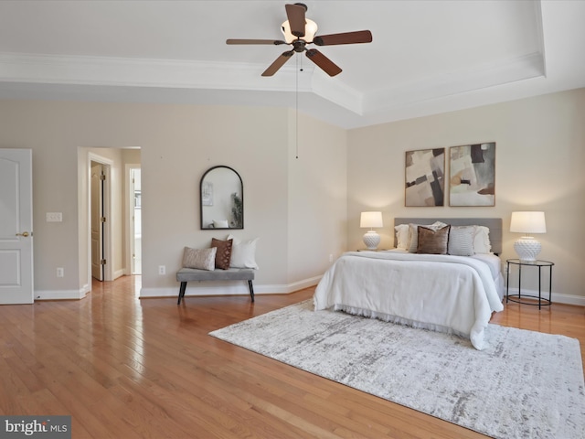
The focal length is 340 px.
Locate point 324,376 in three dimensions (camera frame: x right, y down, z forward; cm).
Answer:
(23, 111, 242)

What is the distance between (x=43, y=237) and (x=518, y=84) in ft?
21.0

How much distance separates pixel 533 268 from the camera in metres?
4.55

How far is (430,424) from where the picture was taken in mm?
1880

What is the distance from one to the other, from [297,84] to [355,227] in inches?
114

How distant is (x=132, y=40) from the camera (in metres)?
3.62

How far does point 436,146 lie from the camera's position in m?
5.32

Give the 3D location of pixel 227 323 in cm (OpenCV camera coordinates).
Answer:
(-69, 109, 358)

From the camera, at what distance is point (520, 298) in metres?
4.56

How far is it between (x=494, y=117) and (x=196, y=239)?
456 centimetres

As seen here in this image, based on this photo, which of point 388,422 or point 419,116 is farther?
point 419,116

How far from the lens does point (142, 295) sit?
4691 mm

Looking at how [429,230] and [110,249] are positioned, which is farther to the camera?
[110,249]

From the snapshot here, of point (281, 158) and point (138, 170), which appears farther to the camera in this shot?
point (138, 170)

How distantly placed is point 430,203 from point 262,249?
274 centimetres

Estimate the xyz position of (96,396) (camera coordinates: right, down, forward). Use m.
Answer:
(-1.23, 1.11, 2.14)

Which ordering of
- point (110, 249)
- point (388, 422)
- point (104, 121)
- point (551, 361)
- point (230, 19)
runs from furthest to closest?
point (110, 249)
point (104, 121)
point (230, 19)
point (551, 361)
point (388, 422)

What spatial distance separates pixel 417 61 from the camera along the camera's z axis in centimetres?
420

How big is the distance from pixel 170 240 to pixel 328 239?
2.57 m

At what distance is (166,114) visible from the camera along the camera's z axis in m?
4.72

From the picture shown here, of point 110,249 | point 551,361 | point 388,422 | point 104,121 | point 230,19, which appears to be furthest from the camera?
point 110,249

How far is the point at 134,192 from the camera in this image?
640 cm

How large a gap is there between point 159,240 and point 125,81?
80.5 inches
